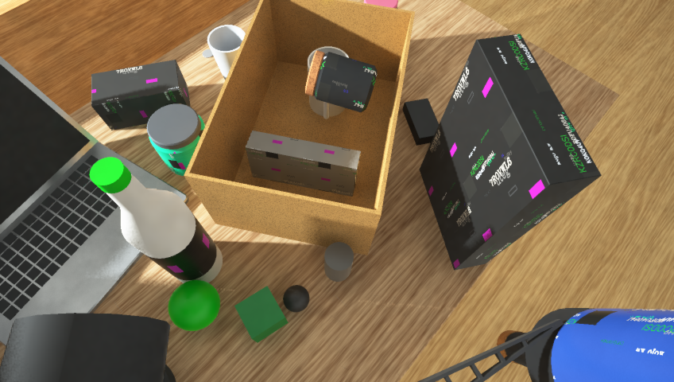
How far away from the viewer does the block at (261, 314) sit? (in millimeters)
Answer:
551
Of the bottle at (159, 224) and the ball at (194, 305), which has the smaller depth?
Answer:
bottle
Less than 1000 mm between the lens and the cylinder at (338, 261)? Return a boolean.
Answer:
True
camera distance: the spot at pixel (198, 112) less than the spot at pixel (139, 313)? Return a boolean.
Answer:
False
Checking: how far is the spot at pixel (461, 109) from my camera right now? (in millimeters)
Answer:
519
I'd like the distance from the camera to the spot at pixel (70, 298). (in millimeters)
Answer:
592
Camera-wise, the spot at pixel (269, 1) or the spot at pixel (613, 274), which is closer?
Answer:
spot at pixel (269, 1)
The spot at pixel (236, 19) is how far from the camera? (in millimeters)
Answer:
883
